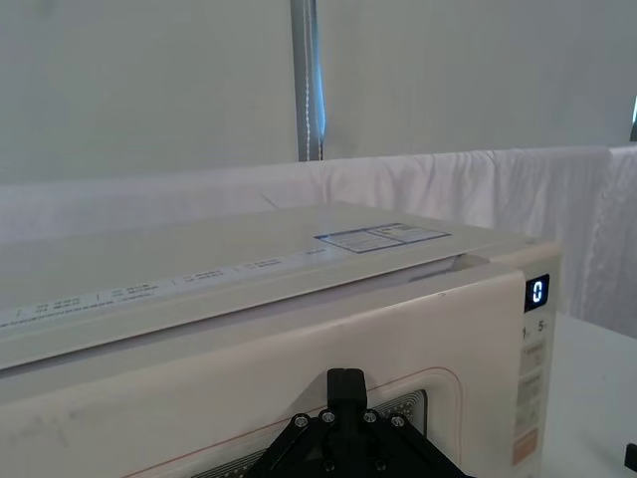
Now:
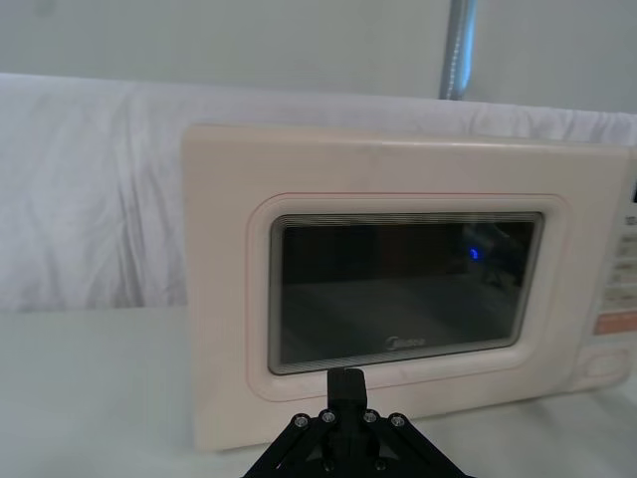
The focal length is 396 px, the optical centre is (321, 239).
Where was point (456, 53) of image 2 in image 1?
[307, 99]
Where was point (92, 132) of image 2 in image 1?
out of view
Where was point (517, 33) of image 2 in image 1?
[366, 74]
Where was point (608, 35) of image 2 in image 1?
[450, 70]
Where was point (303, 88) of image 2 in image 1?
[132, 157]
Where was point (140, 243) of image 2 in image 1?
out of view
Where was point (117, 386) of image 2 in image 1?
out of view
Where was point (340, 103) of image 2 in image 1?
[161, 187]
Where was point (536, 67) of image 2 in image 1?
[392, 105]
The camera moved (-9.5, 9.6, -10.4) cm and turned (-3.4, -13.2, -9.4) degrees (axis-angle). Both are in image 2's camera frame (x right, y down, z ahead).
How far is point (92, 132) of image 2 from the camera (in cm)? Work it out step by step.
Match in image 1: out of view, so can't triangulate
Estimated depth ~ 54.8 cm
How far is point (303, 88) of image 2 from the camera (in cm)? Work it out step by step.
Match in image 1: (132, 157)
Lens distortion: small
With the camera's turn undone = (132, 157) rotated by (3.4, 13.2, 9.4) degrees = (249, 118)
Shift in x = 249 - 303 = -54 px
Pixels from centre = 249 - 321 = -72 px
Depth = (focal length * move right - pixels from centre * move ahead) / shift = (396 * (-9.5) - (-72) * (-10.4)) / (-54) = (-3762 - 748.8) / (-54) = -4510.8 / (-54) = 83.5 cm
